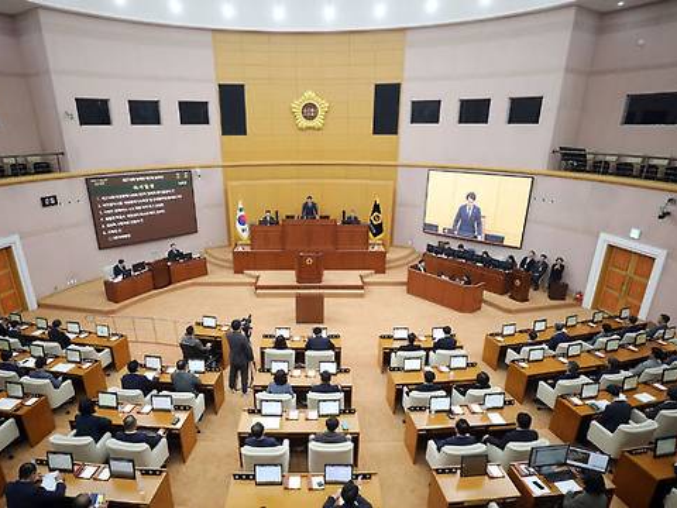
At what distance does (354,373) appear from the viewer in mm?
10109

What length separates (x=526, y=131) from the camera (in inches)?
608

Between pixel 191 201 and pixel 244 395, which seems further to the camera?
pixel 191 201

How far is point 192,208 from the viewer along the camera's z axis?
1718 cm

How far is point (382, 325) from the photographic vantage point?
12.7m

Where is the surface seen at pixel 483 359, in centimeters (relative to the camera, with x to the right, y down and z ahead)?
(356, 260, 1082)

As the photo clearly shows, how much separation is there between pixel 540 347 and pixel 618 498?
305cm

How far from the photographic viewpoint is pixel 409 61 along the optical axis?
17031mm

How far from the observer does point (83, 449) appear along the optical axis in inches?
237

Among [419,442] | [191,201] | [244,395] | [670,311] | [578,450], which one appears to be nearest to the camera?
[578,450]

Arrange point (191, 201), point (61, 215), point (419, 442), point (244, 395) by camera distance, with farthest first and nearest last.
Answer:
1. point (191, 201)
2. point (61, 215)
3. point (244, 395)
4. point (419, 442)

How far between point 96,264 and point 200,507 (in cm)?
1157

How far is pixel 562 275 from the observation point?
14.5 metres

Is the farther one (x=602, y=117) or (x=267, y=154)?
(x=267, y=154)

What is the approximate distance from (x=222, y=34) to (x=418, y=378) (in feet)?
49.0

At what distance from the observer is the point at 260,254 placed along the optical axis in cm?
1593

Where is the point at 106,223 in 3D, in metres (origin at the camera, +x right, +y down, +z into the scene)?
(-8.37, -1.10, 14.95)

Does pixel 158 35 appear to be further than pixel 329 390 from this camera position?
Yes

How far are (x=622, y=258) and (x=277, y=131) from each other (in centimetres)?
1324

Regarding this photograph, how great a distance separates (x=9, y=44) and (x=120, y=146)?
4356 millimetres

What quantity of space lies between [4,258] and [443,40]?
16.7m

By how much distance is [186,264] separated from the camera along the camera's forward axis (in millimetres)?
15360

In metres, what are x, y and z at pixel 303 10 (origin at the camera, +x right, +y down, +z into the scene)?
(-1.39, -9.60, 16.81)
